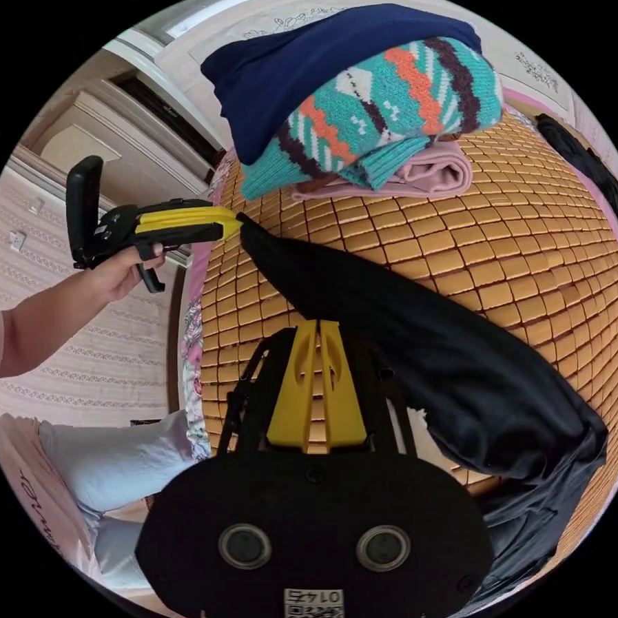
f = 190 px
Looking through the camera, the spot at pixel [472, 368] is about 12 cm away.
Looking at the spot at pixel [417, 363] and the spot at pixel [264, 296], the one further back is the spot at pixel [264, 296].
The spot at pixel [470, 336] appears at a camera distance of 12 cm.
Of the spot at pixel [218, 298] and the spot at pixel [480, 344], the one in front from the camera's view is the spot at pixel [480, 344].
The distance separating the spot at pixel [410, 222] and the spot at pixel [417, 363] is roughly 14 cm.
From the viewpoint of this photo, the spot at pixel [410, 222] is 17 cm away.
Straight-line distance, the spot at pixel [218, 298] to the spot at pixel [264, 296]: 9 cm.
